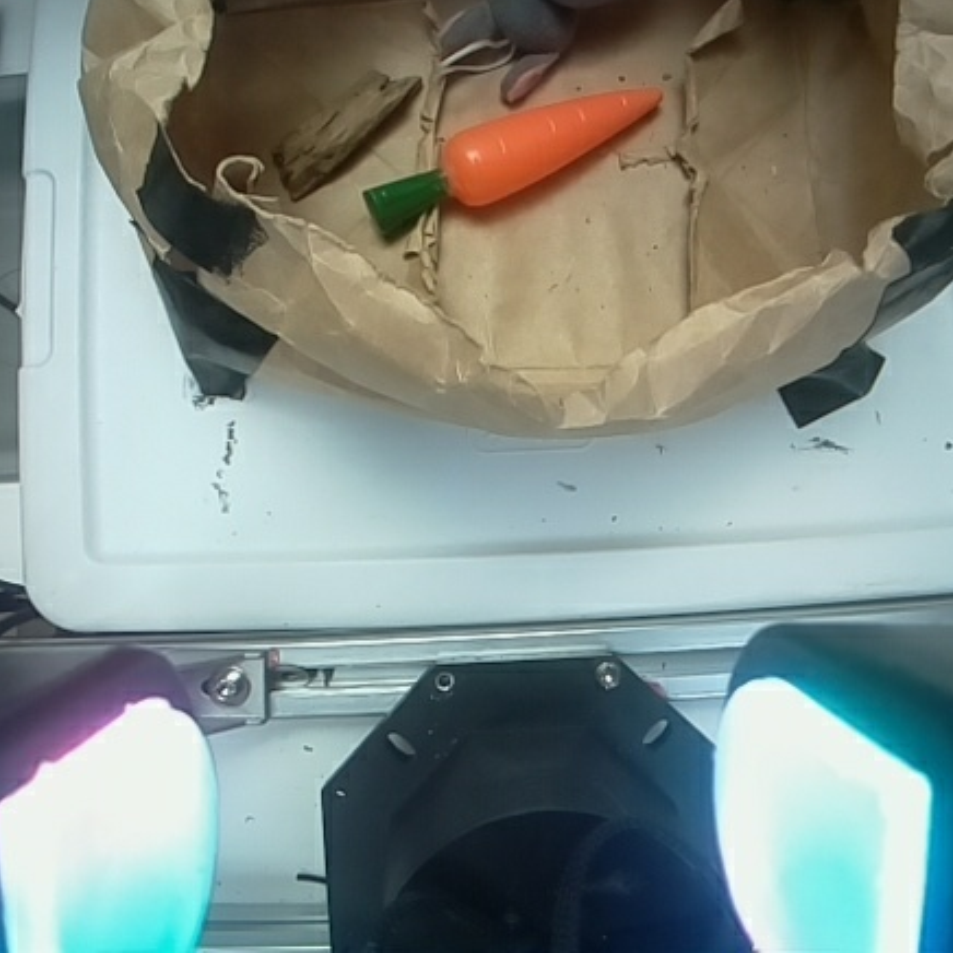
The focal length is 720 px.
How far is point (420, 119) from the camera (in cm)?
29.4
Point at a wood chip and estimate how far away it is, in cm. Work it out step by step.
Position in the image: (344, 134)
Edges: (279, 179), (407, 77)
Size in the image = sqrt((407 - 279)^2 + (179 - 77)^2) = 164 px
True size ≈ 6.7 cm
Depth = focal length * true size / size in the image = 720 * 6.7 / 164 = 29.4 cm
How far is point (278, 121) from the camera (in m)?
0.29
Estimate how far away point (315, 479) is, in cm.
28.8
